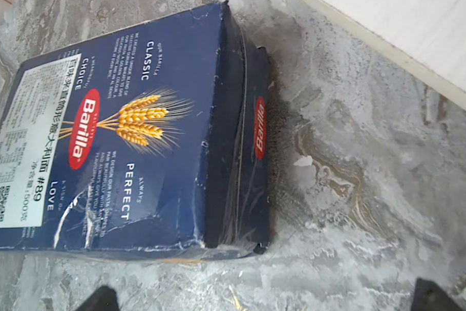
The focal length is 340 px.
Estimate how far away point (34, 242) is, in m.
0.211
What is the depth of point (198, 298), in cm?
23.1
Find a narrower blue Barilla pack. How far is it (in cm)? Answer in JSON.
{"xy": [127, 166], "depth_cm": 20.2}
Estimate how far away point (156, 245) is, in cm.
17.5
